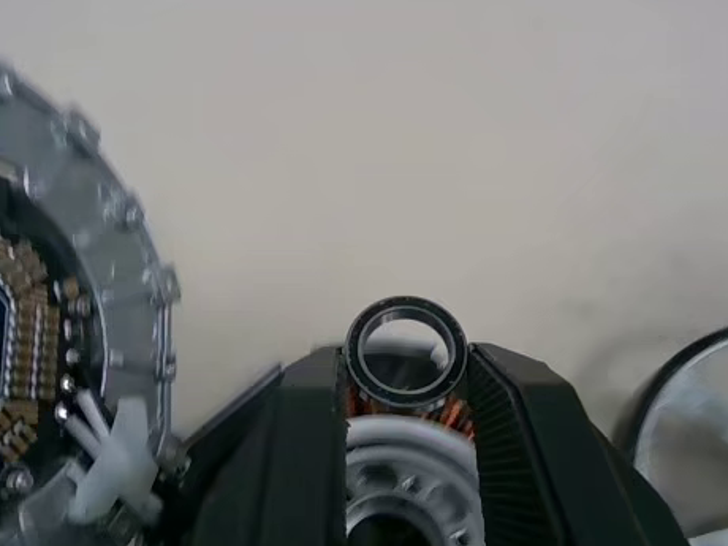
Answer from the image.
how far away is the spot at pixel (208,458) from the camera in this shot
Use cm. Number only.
11.7
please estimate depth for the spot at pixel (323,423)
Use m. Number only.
0.070
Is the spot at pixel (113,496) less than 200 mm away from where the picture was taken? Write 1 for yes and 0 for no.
1
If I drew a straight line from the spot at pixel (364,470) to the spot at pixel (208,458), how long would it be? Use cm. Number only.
3.1
